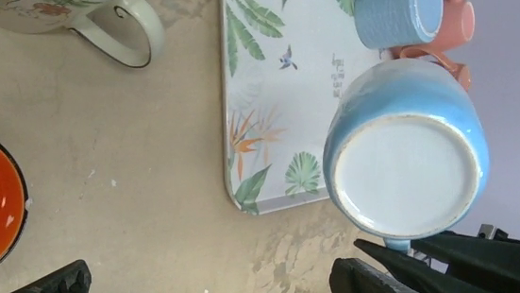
Question: To nest the handle @ 129,5 onto the light-blue mug @ 405,151, which horizontal direction must the handle @ 129,5 move as the camera sees it: right or left?
Answer: Right

Question: Suppose the handle @ 129,5 stays put and the light-blue mug @ 405,151 gets nudged away from it. Seen from the camera, does the light-blue mug @ 405,151 slide right or left?
Answer: Right

Question: If the photo were a map with north at the top, would the light-blue mug @ 405,151 be north of the handle @ 129,5?
Answer: No

